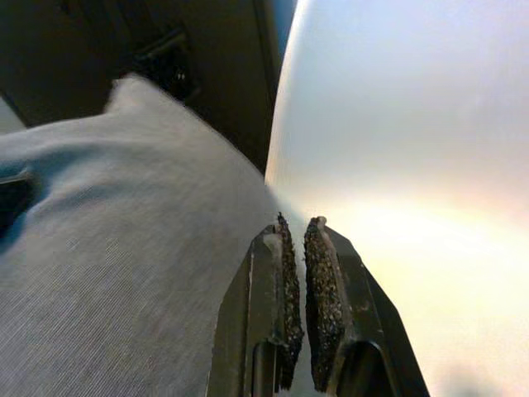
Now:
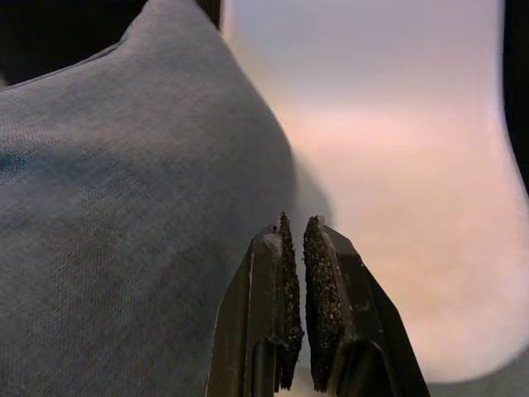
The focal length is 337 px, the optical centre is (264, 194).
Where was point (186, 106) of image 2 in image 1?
hidden
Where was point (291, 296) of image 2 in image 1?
on the gripper
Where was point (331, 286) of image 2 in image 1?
on the gripper
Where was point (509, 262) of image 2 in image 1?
out of view
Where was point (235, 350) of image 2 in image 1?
on the gripper
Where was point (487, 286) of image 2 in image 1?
out of view
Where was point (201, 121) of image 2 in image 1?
hidden
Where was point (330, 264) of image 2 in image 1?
on the gripper
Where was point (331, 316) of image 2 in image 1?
on the gripper
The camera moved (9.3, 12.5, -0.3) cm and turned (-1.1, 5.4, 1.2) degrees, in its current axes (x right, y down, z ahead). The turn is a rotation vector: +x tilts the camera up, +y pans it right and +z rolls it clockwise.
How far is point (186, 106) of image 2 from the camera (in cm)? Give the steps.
Same point in image 1: hidden, so can't triangulate
Estimated depth ≈ 20.5 cm
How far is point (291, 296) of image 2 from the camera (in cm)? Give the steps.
Same point in image 1: it moves with the camera, so can't triangulate
Estimated depth ≈ 8.0 cm
